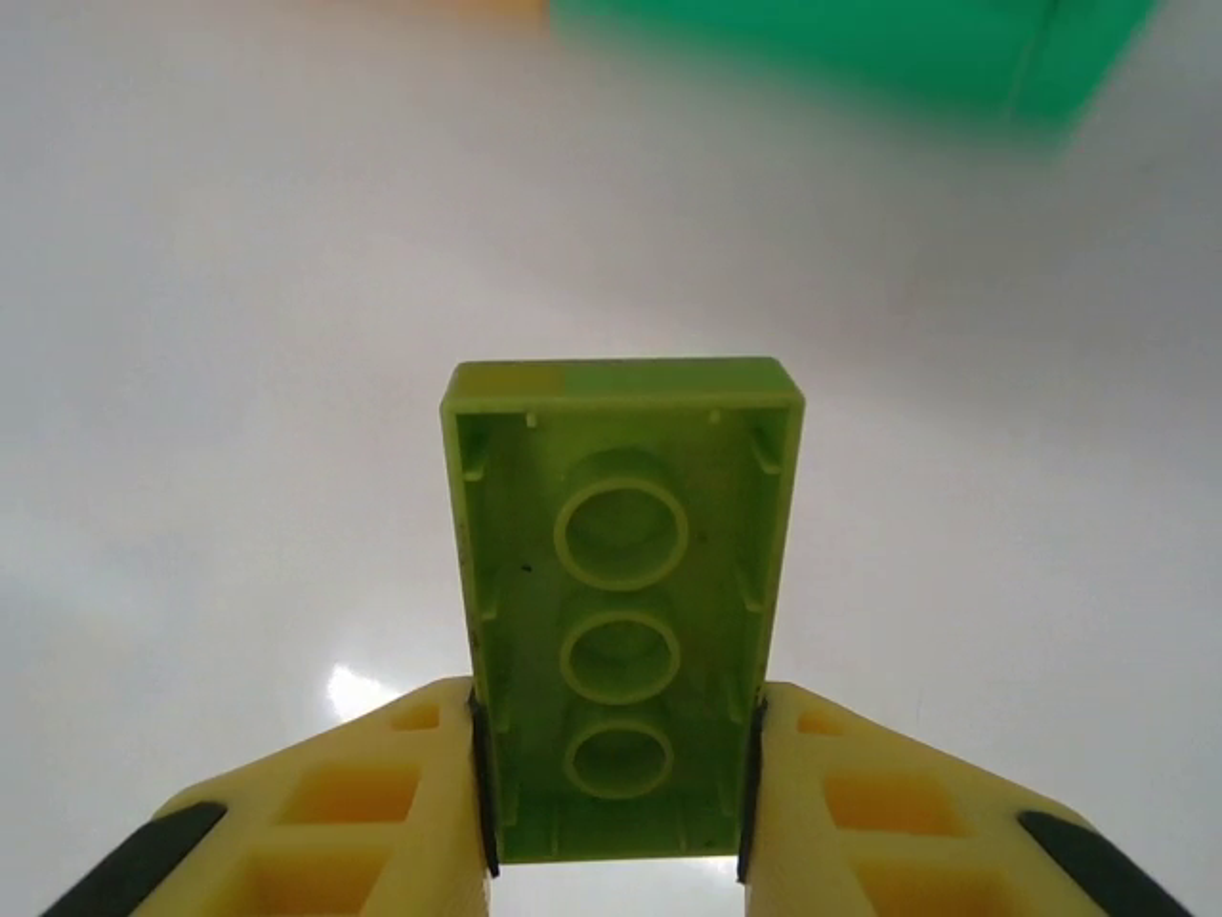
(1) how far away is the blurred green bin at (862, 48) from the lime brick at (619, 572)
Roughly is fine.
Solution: 6in
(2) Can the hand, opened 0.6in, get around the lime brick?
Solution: Nope
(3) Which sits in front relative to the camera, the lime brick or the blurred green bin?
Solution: The lime brick
